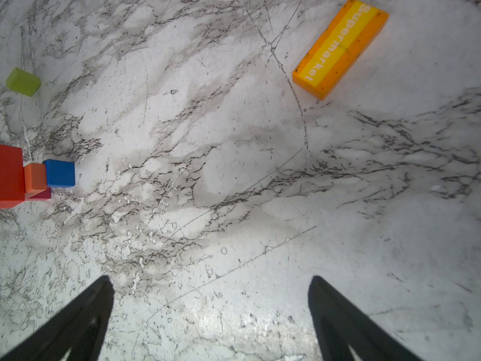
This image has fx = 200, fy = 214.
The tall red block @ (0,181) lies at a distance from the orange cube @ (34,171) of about 2.9 cm.
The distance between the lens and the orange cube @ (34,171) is 22.7 cm.
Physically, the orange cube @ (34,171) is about 3.4 cm in length.
